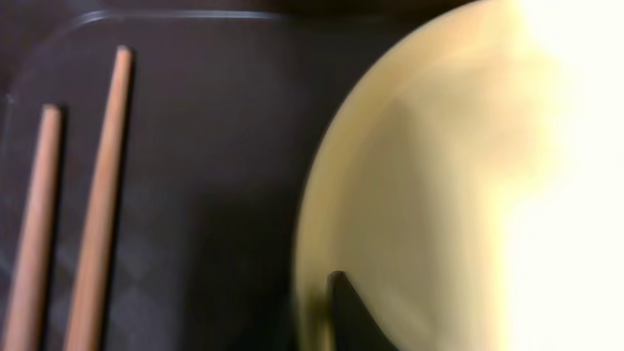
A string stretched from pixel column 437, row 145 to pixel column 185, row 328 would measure 10.1 cm.
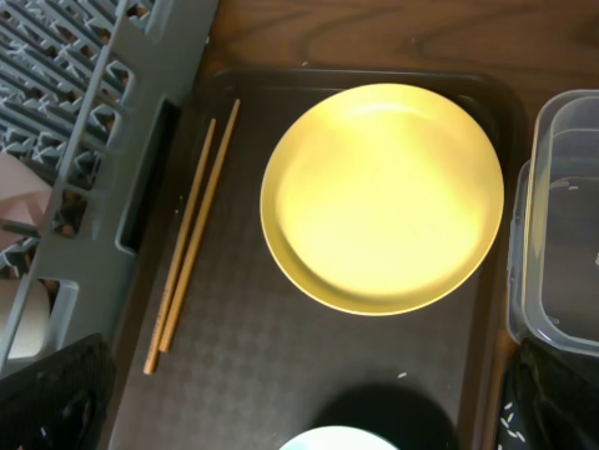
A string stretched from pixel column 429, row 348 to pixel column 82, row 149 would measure 30.7 cm.
